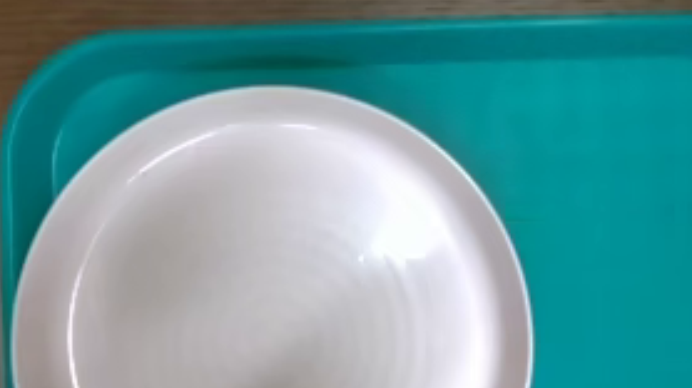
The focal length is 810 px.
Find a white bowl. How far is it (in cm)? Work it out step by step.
Location: (277, 334)
Endpoints: (13, 345), (531, 345)
Size in the image = 531 − 13 = 518 px
Physical size ≈ 18.7 cm
Depth = focal length × physical size / size in the image = 810 × 18.7 / 518 = 29.2 cm
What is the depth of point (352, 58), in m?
0.305
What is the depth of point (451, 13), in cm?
31.3
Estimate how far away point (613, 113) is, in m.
0.311
